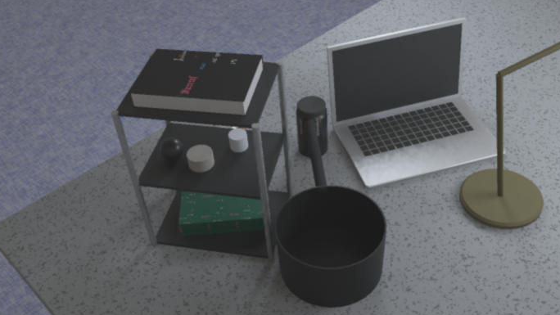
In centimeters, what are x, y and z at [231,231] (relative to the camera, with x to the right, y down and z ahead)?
(-9.8, 14.8, 131.5)

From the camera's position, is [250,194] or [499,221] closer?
[250,194]

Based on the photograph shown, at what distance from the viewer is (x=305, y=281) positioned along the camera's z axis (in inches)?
45.04

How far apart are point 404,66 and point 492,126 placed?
0.808 ft

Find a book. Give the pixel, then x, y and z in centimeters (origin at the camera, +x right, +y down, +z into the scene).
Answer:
(198, 82), at (-13.5, -12.5, 109.2)

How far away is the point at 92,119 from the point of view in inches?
106.62

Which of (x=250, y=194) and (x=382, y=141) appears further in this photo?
(x=382, y=141)

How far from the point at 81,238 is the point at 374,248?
23.37 inches

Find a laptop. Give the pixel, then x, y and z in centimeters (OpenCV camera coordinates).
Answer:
(405, 105), at (29.8, -12.4, 155.8)

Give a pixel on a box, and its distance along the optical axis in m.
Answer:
(218, 214), 1.307 m

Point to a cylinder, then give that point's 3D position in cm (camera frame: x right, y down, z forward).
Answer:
(200, 158), at (-14.6, 0.2, 120.3)

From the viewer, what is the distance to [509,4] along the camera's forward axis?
1907 mm

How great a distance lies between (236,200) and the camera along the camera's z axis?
52.46 inches

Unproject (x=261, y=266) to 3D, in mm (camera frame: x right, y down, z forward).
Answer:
(-35, 209, 1259)

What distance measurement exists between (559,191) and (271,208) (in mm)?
594

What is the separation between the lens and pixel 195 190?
118.3 cm

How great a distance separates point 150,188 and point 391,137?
0.55 meters

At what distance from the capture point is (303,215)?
127.7cm

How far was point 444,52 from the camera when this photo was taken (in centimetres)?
150.8

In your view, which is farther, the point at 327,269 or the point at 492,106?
the point at 492,106

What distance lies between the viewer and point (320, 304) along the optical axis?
1177 millimetres
